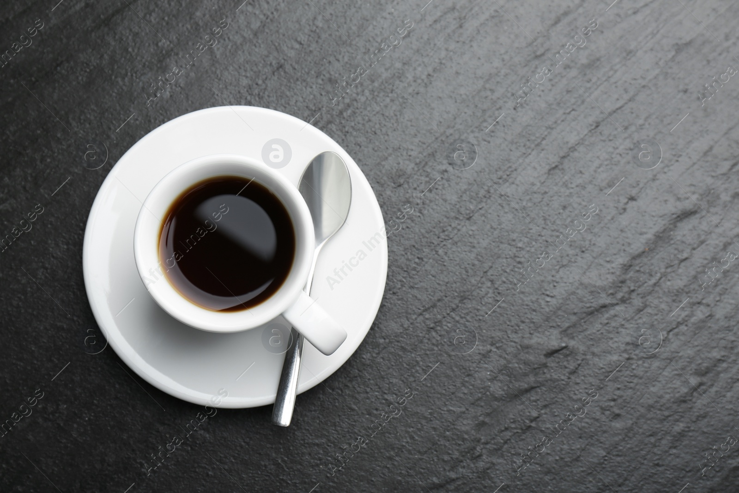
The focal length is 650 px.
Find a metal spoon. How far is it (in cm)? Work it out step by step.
Position in the image: (327, 221)
Opposite edges: (281, 425), (334, 152)
Apparent size = √((334 - 281)² + (425 - 152)²) = 278 px
True size ≈ 13.4 cm
Distance from the camera = focal length × true size / apparent size = 650 × 13.4 / 278 = 31.3 cm
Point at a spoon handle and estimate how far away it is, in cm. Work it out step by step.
Position in the image: (291, 366)
Opposite edges: (279, 425), (321, 243)
Apparent size = √((321 - 279)² + (425 - 243)²) = 187 px
True size ≈ 8.9 cm
Distance from the camera = focal length × true size / apparent size = 650 × 8.9 / 187 = 30.9 cm
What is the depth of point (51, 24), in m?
0.353
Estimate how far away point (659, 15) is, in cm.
37.8
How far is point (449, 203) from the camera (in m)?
0.363
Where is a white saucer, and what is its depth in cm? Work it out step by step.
Position in the image: (242, 350)
Opposite edges: (98, 319), (375, 197)
Apparent size = √((375 - 98)² + (319 - 197)²) = 303 px
True size ≈ 14.4 cm
Distance from the camera = focal length × true size / apparent size = 650 × 14.4 / 303 = 30.9 cm
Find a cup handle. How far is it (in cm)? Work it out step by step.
Position in the image: (315, 325)
Opposite edges: (293, 303), (338, 346)
Apparent size = √((338 - 293)² + (346 - 303)²) = 62 px
True size ≈ 2.6 cm
Distance from the camera = focal length × true size / apparent size = 650 × 2.6 / 62 = 27.3 cm
